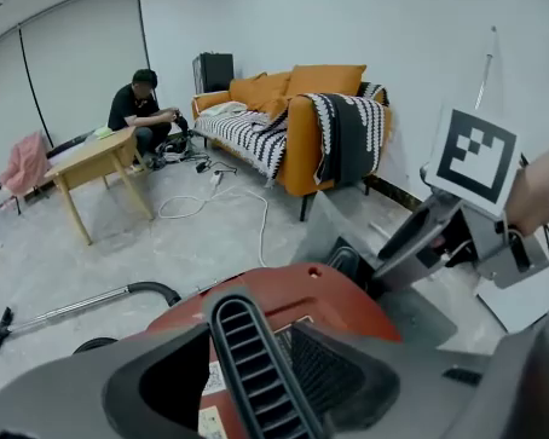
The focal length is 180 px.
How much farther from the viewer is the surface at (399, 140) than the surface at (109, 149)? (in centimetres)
37.2
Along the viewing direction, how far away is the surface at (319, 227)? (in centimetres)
28.4
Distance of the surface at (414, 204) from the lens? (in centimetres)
102.8
